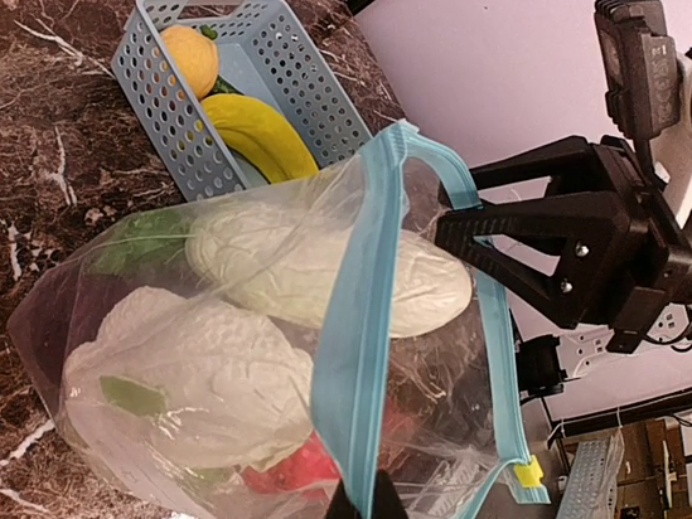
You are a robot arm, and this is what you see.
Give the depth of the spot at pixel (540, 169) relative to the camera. 18.9 cm
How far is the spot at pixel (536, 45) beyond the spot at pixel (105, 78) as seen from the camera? 33.9 cm
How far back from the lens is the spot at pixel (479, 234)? 17.8 cm
